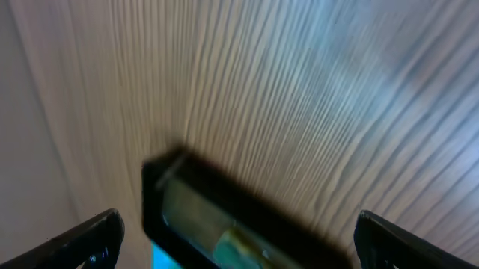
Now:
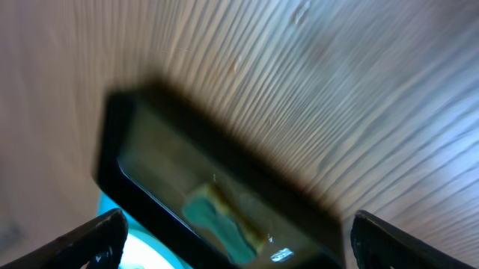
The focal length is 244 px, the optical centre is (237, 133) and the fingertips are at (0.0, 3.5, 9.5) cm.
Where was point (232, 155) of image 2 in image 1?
[242, 204]
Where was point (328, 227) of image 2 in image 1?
[338, 263]
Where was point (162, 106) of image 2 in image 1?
[183, 169]
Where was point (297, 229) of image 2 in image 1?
[300, 266]
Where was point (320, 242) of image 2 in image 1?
out of view
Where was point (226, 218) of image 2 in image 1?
[247, 258]
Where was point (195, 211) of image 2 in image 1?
[221, 252]
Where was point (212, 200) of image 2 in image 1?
[234, 242]
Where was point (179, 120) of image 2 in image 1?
[196, 179]
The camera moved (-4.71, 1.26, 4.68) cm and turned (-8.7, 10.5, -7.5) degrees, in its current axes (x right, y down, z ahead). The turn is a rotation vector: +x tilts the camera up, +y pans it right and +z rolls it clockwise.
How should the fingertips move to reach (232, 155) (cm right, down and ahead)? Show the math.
Match in image 1: (242, 204)
Lens distortion: small
Without the rotation = (242, 204) rotated by (8.7, -10.5, 7.5) degrees = (191, 163)
Parallax in x = 191 − 232 = -41 px
Pixels from centre = 191 − 237 = -46 px
Depth = (focal length × move right − pixels from centre × move ahead) ÷ parallax = (244 × (-4.71) − (-46) × 4.68) ÷ (-41) = (-1149.24 − (-215.28)) ÷ (-41) = -933.96 ÷ (-41) = 22.8 cm
Right of the camera = (x − centre x) × depth ÷ focal length = (232 − 237) × 22.8 ÷ 244 = -0.5 cm
Down from the camera = (y − centre y) × depth ÷ focal length = (155 − 133) × 22.8 ÷ 244 = 2.1 cm
From the fingertips = (right, down, depth) − fingertips = (-0.5, 2.1, 22.8) − (0.0, 3.5, 9.5) = (-0.5, -1.4, 13.3) cm
Would the fingertips close on that exact spot? no
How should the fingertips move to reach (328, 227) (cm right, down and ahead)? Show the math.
Match in image 1: (338, 263)
Lens distortion: small
Without the rotation = (338, 263) rotated by (8.7, -10.5, 7.5) degrees = (271, 222)
Parallax in x = 271 − 328 = -57 px
Pixels from centre = 271 − 237 = 34 px
Depth = (focal length × move right − pixels from centre × move ahead) ÷ parallax = (244 × (-4.71) − 34 × 4.68) ÷ (-57) = (-1149.24 − 159.12) ÷ (-57) = -1308.36 ÷ (-57) = 23.0 cm
Right of the camera = (x − centre x) × depth ÷ focal length = (328 − 237) × 23.0 ÷ 244 = 8.6 cm
Down from the camera = (y − centre y) × depth ÷ focal length = (227 − 133) × 23.0 ÷ 244 = 8.9 cm
From the fingertips = (right, down, depth) − fingertips = (8.6, 8.9, 23.0) − (0.0, 3.5, 9.5) = (8.6, 5.4, 13.5) cm
Would the fingertips close on that exact spot? no
